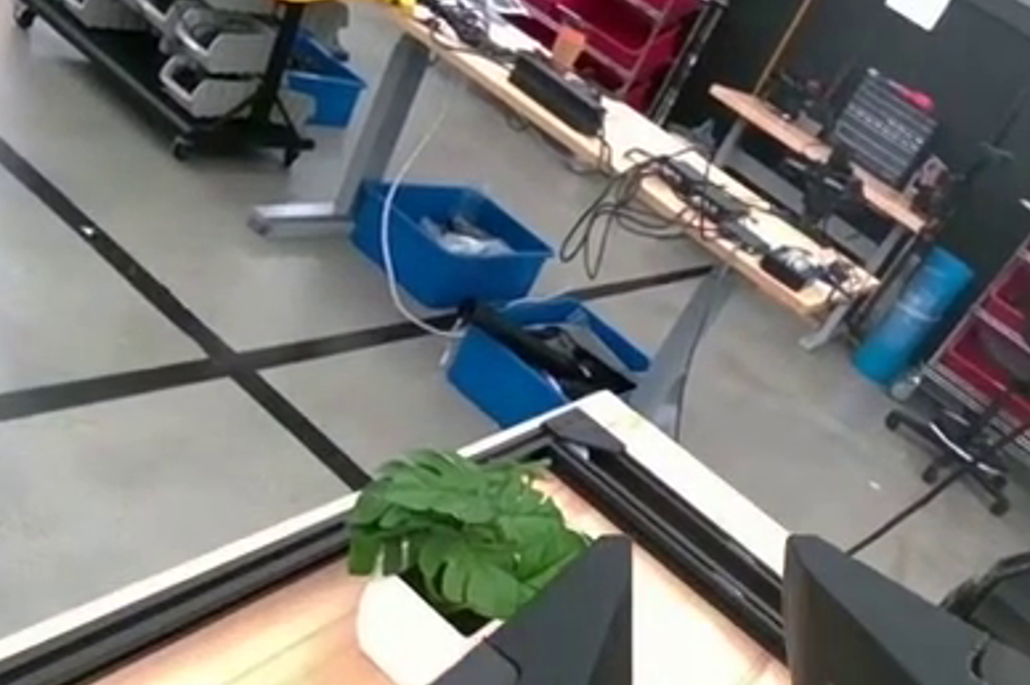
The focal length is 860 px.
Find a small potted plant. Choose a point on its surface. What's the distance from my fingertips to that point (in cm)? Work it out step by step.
Where the fingertips would meet: pixel (713, 580), depth ≈ 11.0 cm
Small potted plant: pixel (457, 529), depth ≈ 41.9 cm
Forward = object depth - fingertip depth = 41.9 - 11.0 = 30.9 cm
Right of the fingertips ≈ -9.6 cm
Down from the fingertips ≈ 3.0 cm
Straight-line distance = √(forward² + right² + down²) = √(30.9² + (-9.6)² + 3.0²) = 32.5 cm
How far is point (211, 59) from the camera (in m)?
2.554
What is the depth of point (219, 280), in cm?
226.0
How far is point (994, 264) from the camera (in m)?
4.321
